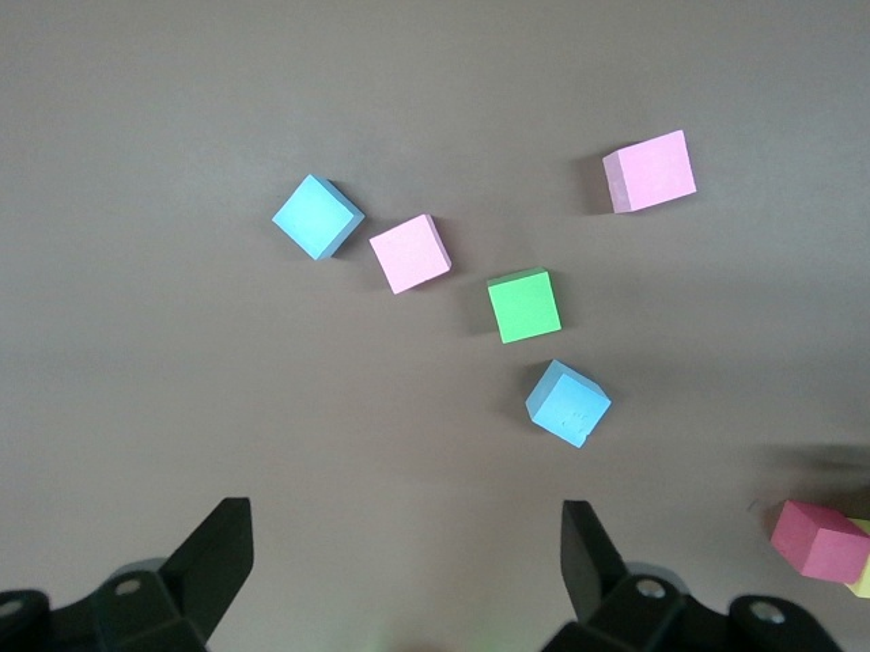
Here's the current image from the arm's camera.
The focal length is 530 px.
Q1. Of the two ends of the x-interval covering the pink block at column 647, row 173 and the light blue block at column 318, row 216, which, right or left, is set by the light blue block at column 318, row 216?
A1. Left.

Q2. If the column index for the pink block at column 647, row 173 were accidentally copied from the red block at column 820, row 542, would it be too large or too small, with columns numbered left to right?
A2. Too large.

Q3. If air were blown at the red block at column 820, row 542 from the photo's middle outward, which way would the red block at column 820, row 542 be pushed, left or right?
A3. Right.

